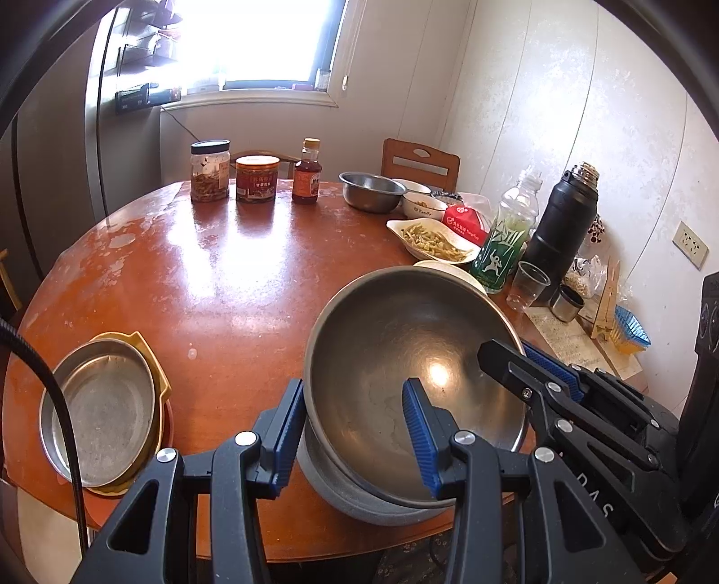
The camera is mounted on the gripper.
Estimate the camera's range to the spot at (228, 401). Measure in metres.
0.222 metres

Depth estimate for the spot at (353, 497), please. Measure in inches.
5.8 inches

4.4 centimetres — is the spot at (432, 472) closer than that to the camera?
no

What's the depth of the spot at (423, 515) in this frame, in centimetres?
14.2 centimetres

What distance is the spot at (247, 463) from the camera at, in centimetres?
7.0 centimetres

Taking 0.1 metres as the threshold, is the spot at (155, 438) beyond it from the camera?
yes

